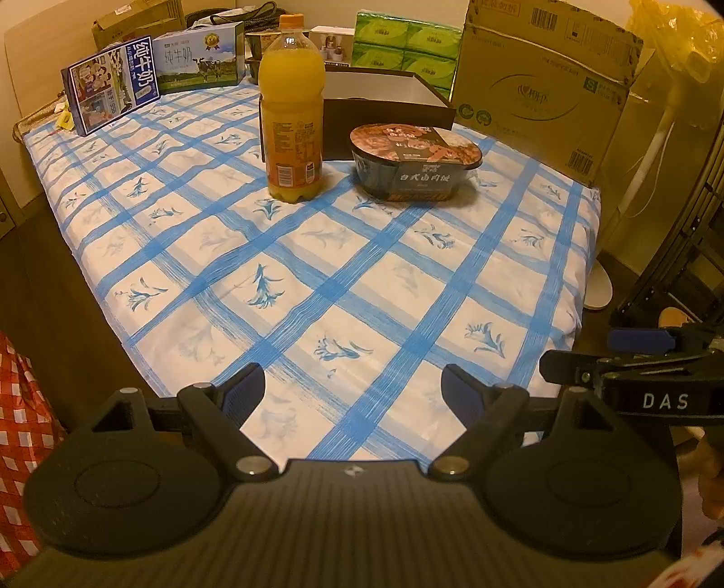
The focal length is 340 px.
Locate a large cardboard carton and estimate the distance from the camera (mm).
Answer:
(543, 86), 564 mm

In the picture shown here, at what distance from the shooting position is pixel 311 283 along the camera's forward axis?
396mm

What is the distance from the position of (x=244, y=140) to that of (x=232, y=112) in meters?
0.18

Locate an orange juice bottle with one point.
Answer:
[292, 113]

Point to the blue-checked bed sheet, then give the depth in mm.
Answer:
(316,271), 408 mm

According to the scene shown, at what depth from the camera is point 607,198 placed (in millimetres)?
914

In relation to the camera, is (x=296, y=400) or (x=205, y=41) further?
(x=205, y=41)

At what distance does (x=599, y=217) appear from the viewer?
0.60 m

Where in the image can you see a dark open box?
(389, 101)

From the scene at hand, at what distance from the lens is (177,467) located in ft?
0.18

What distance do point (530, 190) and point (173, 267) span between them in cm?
63.8

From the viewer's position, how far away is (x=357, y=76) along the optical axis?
67.0 cm

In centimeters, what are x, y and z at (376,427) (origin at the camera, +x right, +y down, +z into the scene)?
(2.2, 13.0, 29.3)

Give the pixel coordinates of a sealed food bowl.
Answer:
(414, 160)

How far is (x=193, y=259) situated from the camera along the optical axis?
40.3 cm

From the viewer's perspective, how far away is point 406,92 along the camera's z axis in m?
0.71

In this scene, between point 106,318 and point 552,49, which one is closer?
point 106,318

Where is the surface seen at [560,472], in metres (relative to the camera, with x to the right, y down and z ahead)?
(0.041, 0.037, 0.050)

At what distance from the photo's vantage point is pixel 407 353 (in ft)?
1.14

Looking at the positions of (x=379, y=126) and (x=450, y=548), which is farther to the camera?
(x=379, y=126)

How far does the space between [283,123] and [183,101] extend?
2.113 feet

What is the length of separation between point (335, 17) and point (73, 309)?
1.69 m
